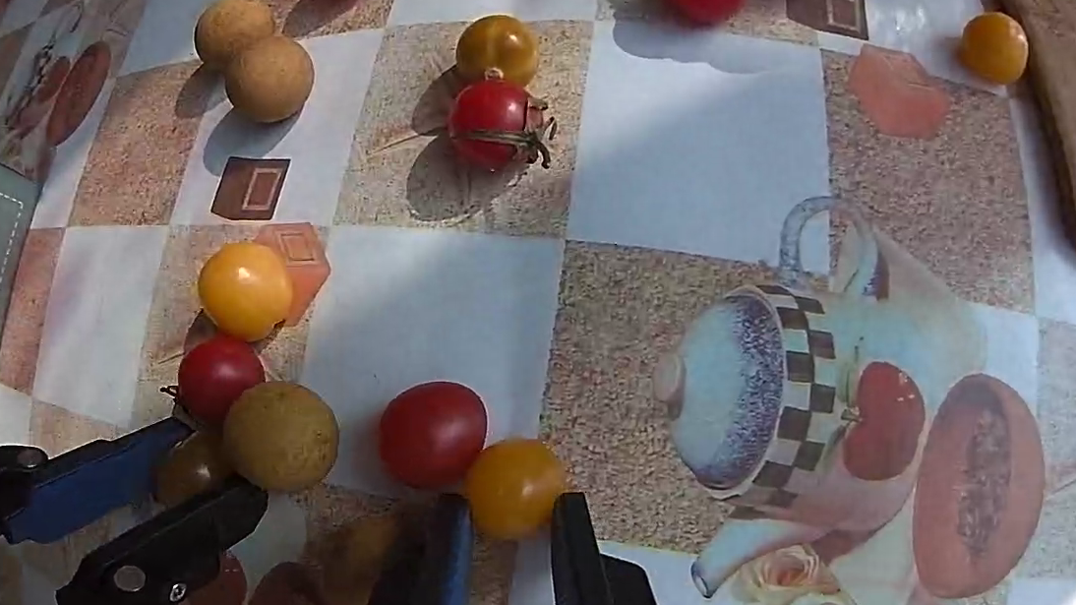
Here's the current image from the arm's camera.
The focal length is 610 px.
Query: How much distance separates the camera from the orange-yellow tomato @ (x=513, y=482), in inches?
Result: About 4.6 inches
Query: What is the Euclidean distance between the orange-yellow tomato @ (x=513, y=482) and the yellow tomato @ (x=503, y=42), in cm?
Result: About 10.1 centimeters
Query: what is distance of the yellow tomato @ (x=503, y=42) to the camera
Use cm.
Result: About 13.1 centimeters
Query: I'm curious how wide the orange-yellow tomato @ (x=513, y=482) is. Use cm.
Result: About 2.0 centimeters
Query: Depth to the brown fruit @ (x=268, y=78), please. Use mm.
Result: About 142 millimeters
